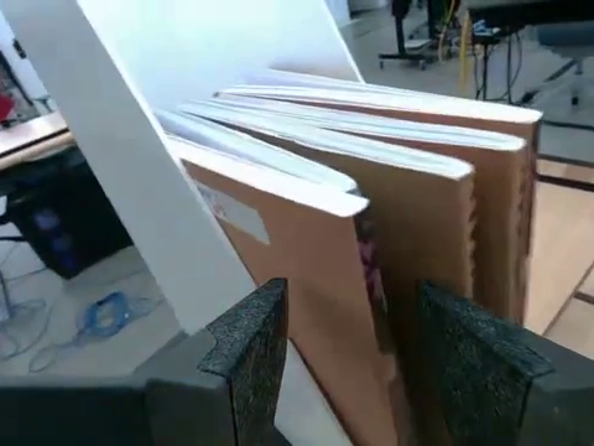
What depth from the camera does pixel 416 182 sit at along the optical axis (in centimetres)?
9.3

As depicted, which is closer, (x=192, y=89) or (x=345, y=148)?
(x=345, y=148)

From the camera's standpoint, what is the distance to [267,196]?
10.5cm

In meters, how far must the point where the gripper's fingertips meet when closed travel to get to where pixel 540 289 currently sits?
0.291

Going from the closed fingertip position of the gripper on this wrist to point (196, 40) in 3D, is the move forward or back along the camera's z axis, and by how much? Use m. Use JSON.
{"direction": "forward", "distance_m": 0.081}

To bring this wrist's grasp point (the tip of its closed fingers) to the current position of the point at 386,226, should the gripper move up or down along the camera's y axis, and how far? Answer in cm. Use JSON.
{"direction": "up", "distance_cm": 1.9}

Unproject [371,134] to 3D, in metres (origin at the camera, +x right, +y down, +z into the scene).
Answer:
(0.021, -0.025, 0.112)

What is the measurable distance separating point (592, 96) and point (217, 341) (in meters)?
3.177

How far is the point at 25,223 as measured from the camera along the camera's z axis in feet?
6.878

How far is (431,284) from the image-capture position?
10.0cm

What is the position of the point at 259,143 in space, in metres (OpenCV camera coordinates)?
(-0.012, -0.026, 0.131)

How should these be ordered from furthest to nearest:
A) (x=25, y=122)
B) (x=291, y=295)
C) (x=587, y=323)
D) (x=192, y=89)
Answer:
(x=25, y=122)
(x=587, y=323)
(x=192, y=89)
(x=291, y=295)

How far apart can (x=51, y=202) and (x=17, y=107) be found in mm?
1803

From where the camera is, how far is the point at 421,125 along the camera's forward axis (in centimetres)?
10.9

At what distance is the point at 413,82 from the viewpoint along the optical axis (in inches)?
139.61

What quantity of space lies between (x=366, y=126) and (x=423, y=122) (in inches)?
0.64

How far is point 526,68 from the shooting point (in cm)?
312.9

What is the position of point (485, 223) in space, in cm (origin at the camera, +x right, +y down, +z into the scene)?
(4.8, 0.0, 10.0)

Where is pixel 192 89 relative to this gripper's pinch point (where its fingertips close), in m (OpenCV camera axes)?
(-0.065, -0.083, 0.083)

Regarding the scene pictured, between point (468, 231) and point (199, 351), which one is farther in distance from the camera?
point (468, 231)

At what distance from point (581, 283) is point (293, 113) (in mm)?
320

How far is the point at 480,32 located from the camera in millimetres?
949

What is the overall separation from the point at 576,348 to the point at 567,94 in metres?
2.853

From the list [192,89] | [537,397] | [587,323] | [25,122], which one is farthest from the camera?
[25,122]

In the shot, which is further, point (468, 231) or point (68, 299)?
point (68, 299)

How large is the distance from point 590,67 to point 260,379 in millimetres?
3766

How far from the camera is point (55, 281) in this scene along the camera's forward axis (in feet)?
7.422
